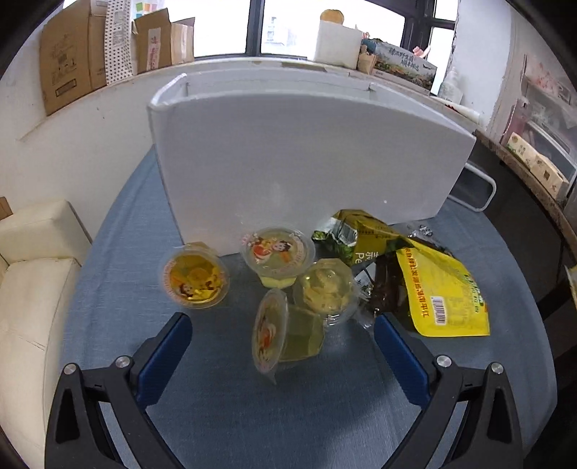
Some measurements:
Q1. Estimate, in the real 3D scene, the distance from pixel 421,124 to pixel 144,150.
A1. roughly 49.9 centimetres

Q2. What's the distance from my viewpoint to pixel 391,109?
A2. roughly 10.7 centimetres

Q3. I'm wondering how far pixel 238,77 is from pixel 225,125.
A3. roughly 20.4 centimetres

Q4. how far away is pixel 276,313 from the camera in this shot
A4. roughly 10.9 centimetres

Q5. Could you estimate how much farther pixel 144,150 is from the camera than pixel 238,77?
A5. roughly 16.4 centimetres

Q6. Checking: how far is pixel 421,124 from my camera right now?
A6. roughly 12.0 centimetres

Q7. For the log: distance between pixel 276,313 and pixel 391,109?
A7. roughly 14.0 centimetres

